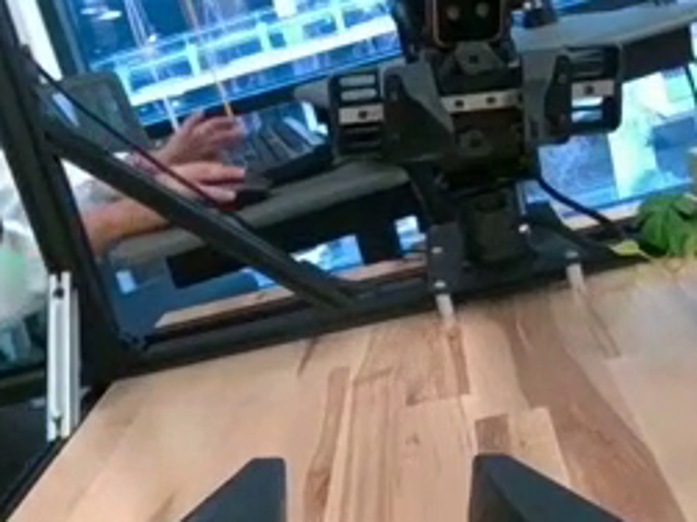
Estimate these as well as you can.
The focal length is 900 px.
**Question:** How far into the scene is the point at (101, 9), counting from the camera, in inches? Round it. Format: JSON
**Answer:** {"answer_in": 155}

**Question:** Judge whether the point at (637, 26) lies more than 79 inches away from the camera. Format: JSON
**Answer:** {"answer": false}

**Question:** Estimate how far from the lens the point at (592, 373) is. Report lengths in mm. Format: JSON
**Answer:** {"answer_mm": 574}

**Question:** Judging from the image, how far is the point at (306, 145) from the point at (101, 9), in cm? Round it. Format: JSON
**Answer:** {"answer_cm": 304}

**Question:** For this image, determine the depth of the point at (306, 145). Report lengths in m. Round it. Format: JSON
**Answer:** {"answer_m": 1.23}

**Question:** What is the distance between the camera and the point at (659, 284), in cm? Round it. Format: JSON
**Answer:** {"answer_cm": 69}

